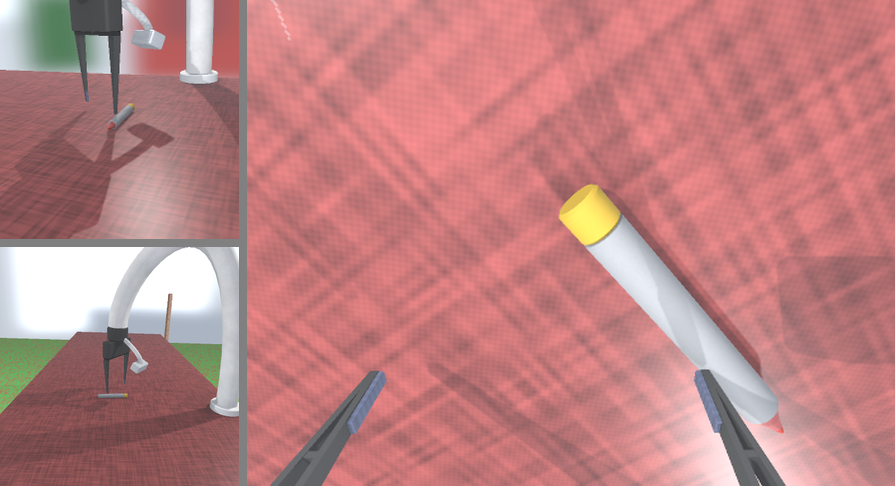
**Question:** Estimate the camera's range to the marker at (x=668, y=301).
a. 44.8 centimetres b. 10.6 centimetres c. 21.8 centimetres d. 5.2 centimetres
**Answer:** b

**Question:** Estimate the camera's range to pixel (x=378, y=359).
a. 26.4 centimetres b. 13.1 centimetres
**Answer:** b

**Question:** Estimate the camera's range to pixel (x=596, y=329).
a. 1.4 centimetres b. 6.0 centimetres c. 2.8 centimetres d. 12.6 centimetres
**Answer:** d

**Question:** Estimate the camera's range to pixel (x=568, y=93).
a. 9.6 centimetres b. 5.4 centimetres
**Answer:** a

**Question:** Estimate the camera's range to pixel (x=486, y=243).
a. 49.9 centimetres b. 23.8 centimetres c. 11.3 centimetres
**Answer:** c

